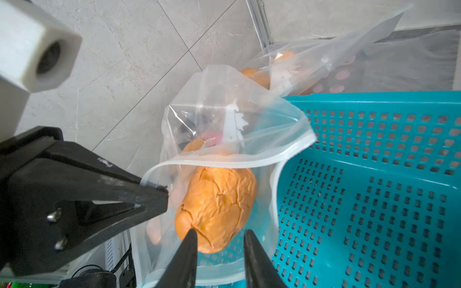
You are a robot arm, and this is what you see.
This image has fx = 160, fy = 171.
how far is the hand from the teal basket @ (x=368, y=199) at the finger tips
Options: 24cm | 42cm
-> 24cm
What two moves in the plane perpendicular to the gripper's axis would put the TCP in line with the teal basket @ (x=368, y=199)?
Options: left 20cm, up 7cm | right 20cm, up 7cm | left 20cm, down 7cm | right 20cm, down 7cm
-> right 20cm, down 7cm
